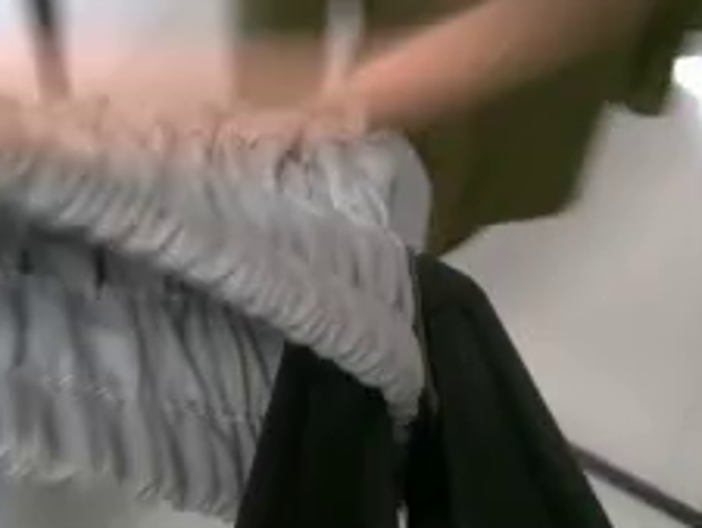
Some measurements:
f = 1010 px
The distance from the camera to the spot at (628, 214) is 1.272 meters.
The spot at (544, 338) appears at a camera distance of 1.179 meters.
distance from the spot at (656, 473) to the spot at (694, 454) is roughly 0.054 meters
The spot at (628, 214) and the spot at (609, 220) sit about 0.029 meters from each other.
The camera is separated from the spot at (638, 357) by 1.184 meters.
The camera is separated from the spot at (694, 454) by 1.133 meters.
The distance between the lens and the spot at (697, 438) is 1.142 meters.
The depth of the spot at (609, 220) is 1.262 meters.
